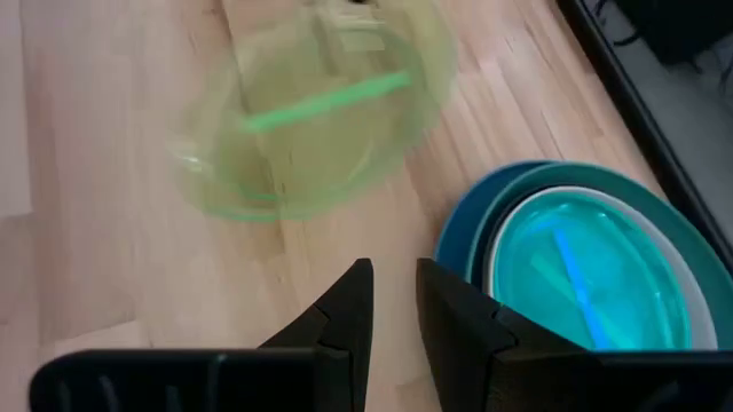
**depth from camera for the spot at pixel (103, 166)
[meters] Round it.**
The spot at pixel (103, 166) sits about 0.24 meters away.

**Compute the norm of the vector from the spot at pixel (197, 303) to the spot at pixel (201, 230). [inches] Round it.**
Somewhere around 2 inches.

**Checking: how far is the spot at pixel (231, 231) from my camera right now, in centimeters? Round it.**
The depth is 25 centimeters.

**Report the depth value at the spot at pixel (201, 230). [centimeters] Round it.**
That's 24 centimeters.

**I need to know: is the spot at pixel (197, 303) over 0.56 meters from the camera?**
no

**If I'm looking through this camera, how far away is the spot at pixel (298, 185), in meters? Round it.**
Estimated at 0.27 meters.

